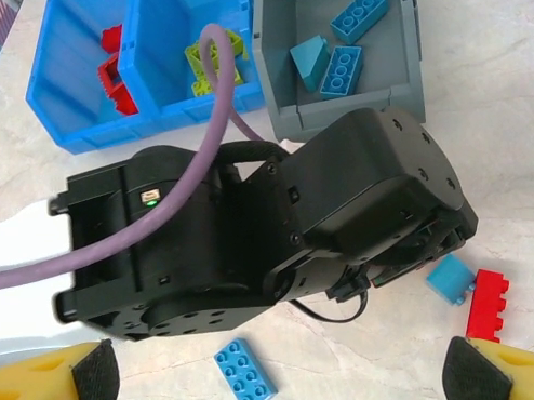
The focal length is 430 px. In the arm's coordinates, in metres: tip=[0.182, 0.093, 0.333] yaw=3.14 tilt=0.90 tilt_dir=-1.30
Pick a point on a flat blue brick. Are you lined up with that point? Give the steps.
Flat blue brick: at (245, 375)
Where the gripper would land if it went straight down: (394, 374)
Offset right in the image ≈ -0.136 m
Offset up in the image ≈ 0.001 m
Image right, in the arm's axes = (cos(yaw), sin(yaw)) = (cos(3.14), sin(3.14)) = (-1.000, 0.002)
Image up, in the arm's axes = (-sin(yaw), cos(yaw)) = (-0.002, -1.000)
Move = offset right × image right + offset up × image up = -0.136 × (-1.000, 0.002) + 0.001 × (-0.002, -1.000) = (0.136, -0.001) m
New position = tip + move = (0.182, 0.093) + (0.136, -0.001) = (0.318, 0.092) m
Length of the move = √(0.136² + (-0.001)²) = 0.136 m
Lined up (within 0.02 m)? 0.136 ≥ 0.02, so no
